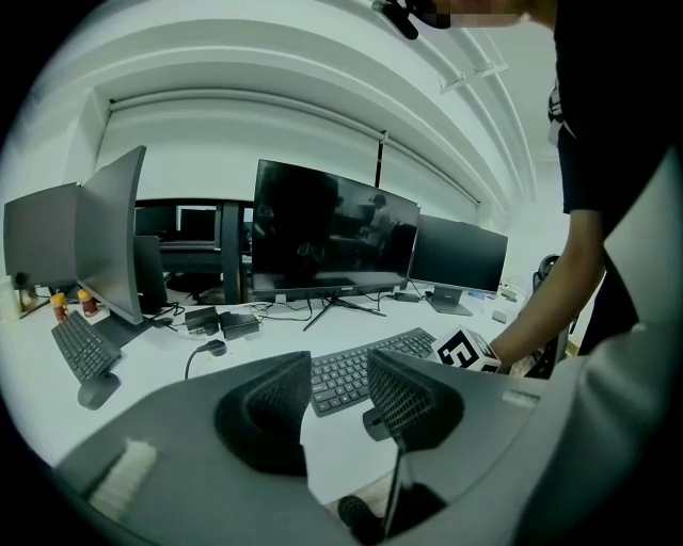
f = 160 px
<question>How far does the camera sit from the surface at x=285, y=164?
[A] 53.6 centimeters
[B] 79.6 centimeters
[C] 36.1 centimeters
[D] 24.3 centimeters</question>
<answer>C</answer>
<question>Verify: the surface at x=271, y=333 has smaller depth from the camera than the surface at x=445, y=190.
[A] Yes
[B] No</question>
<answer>A</answer>
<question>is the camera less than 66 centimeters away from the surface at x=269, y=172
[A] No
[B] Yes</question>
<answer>B</answer>
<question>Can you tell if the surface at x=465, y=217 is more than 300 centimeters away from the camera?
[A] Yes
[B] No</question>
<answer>B</answer>
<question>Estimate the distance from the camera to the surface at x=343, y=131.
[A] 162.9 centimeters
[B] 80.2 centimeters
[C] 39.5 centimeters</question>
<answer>B</answer>
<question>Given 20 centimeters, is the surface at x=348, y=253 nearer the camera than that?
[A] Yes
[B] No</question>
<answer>B</answer>
